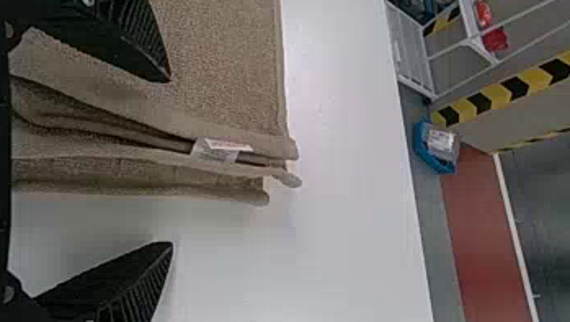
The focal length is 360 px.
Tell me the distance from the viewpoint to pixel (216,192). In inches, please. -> That's 8.5 inches.
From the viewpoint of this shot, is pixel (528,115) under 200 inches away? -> Yes.
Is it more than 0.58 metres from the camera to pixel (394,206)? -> No.
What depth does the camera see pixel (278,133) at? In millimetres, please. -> Roughly 247 millimetres.
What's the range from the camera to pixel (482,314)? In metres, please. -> Approximately 1.923 metres.
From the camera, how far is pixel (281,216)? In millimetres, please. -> 251 millimetres.
